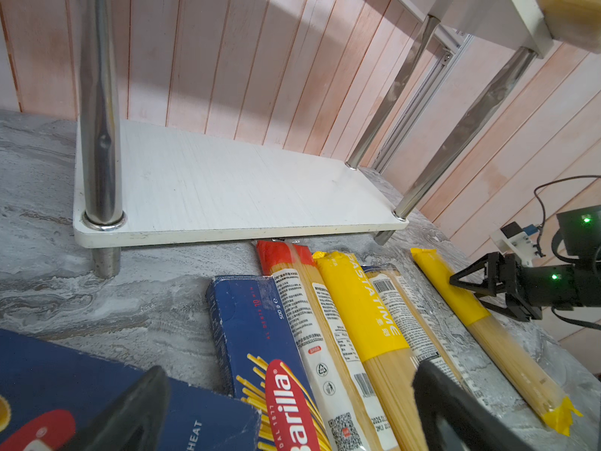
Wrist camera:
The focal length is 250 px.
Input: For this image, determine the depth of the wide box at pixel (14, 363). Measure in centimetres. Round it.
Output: 12 centimetres
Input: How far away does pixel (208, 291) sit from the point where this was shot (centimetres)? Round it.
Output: 26 centimetres
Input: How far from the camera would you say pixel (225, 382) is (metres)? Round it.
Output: 0.20 metres
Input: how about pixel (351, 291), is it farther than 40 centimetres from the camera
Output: no
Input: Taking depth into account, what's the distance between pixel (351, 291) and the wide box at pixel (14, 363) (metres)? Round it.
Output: 0.31 metres
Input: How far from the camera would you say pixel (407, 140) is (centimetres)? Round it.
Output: 88 centimetres
